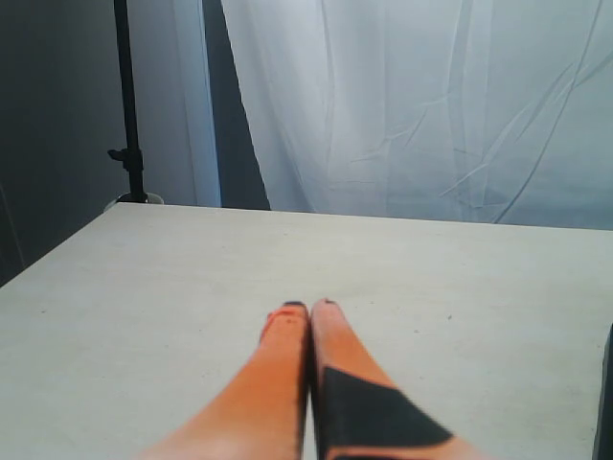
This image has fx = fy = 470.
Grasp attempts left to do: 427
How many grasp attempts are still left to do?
There are 427 grasp attempts left to do.
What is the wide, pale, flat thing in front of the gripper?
A tabletop
What's nearer the camera in this picture, the spot at (431, 106) or the spot at pixel (104, 347)? Reply in plain English.
Of the two, the spot at (431, 106) and the spot at pixel (104, 347), the one nearest the camera is the spot at pixel (104, 347).
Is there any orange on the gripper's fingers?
Yes, the gripper's fingers are partly orange.
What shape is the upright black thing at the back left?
A long, thin pole
